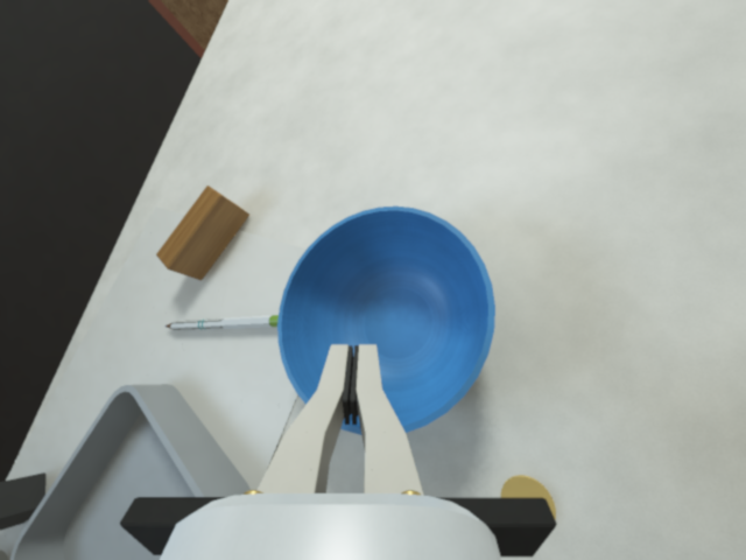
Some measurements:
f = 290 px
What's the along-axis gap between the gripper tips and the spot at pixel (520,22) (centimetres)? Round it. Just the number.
23
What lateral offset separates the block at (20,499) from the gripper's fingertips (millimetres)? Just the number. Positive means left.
325
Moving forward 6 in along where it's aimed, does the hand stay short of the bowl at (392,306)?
nope
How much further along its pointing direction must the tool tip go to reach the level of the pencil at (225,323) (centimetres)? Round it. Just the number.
10
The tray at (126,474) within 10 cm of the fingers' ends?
nope
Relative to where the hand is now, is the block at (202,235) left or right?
left
